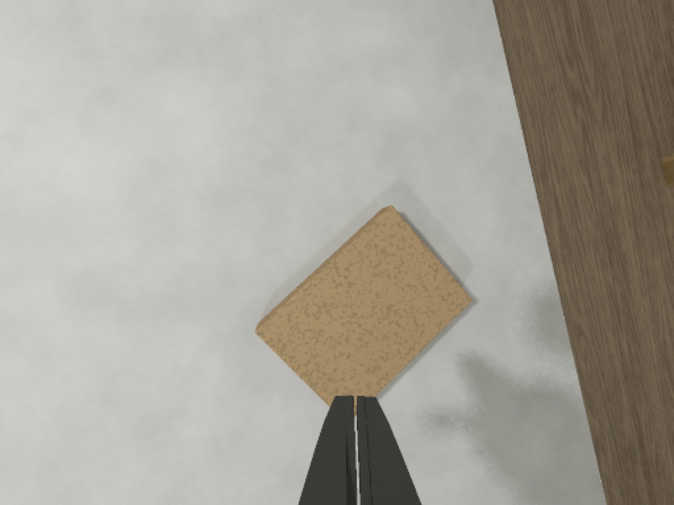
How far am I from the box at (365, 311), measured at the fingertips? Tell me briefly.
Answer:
13.8 centimeters.
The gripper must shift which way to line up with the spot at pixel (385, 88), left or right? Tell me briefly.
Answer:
Confirmed: right.
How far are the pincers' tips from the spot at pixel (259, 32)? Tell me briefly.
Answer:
It's 26.0 centimeters.
